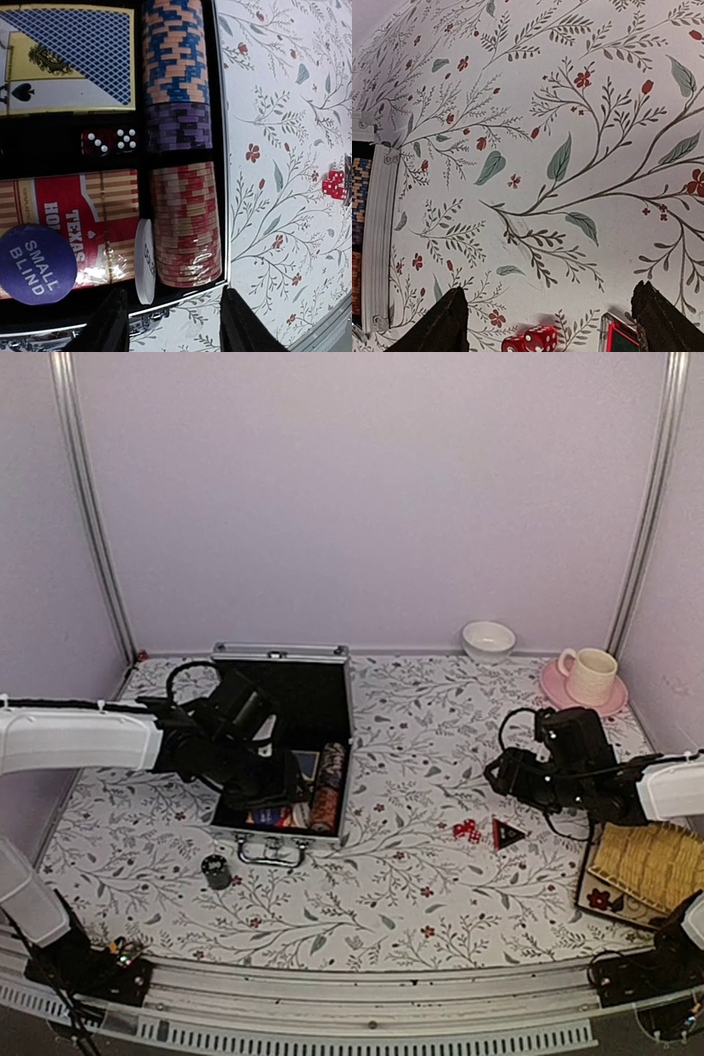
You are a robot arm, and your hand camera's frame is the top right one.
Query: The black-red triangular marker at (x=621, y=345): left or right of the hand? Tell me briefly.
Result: Right, I think.
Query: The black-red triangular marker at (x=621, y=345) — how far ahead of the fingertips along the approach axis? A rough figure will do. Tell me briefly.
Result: 14 millimetres more.
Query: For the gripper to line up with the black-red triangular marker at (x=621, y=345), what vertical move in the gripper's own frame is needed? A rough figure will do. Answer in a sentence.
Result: That's 68 millimetres down, gripper frame.
